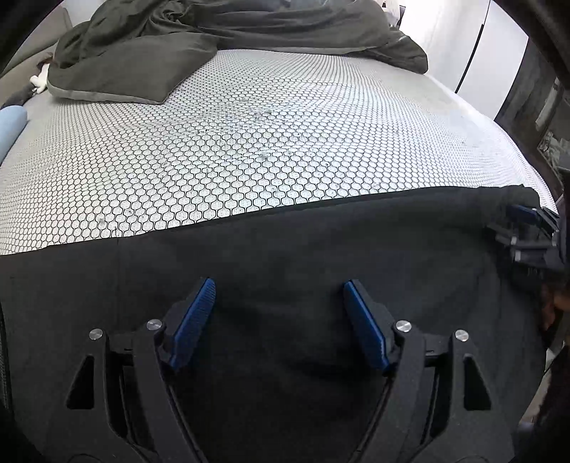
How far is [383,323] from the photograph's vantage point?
0.261ft

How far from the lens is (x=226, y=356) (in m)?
0.11

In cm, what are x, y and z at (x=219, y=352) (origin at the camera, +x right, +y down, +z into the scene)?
(-3.5, 7.1, 10.8)

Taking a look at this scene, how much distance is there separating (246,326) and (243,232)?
0.06m

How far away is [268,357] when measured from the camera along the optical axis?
109 mm

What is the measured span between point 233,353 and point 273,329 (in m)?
0.03

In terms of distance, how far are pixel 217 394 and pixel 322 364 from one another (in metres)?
0.06

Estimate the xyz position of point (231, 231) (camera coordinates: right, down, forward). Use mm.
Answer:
(-32, 2, 143)

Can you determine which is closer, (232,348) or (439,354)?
(439,354)

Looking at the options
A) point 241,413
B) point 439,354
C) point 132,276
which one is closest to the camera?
point 439,354

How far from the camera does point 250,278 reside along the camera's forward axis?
0.13m

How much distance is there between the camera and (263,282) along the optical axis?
0.422ft

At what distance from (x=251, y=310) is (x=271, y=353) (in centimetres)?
2.8

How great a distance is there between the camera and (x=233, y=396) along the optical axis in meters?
0.10

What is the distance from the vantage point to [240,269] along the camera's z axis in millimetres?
132

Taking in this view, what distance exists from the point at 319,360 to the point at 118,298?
13.4 cm

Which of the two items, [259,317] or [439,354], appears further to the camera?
[259,317]

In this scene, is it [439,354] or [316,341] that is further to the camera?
[316,341]

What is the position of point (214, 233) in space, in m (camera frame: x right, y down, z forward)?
(-0.044, 0.004, 0.143)

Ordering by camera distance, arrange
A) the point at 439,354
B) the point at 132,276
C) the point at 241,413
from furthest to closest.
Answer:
the point at 132,276
the point at 241,413
the point at 439,354

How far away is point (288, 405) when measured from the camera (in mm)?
93

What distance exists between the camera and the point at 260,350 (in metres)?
0.11

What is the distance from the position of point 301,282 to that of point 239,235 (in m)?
0.05
